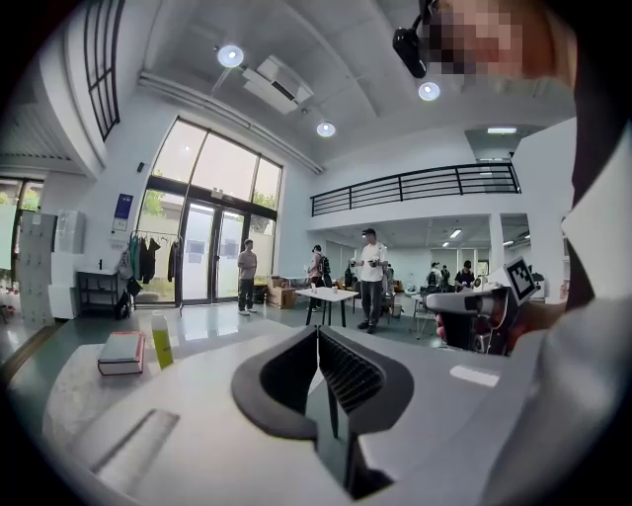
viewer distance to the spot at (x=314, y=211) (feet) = 17.0
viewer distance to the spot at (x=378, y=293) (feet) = 7.9
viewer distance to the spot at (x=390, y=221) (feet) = 12.2
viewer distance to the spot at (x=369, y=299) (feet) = 8.4
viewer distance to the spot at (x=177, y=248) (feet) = 7.3
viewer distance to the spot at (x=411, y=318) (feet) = 9.4
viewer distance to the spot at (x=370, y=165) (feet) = 13.3
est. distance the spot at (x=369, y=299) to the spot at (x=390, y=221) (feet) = 7.5
